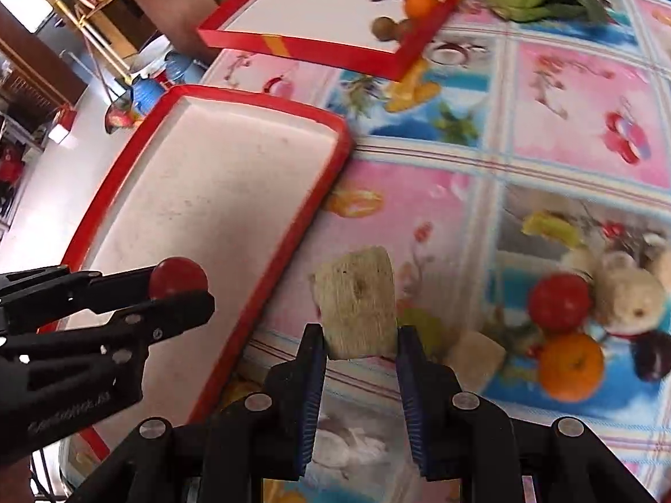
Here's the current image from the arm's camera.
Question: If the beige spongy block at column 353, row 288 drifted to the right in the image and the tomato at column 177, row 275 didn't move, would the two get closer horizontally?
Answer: no

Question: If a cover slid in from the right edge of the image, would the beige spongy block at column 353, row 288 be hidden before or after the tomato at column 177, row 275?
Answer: before

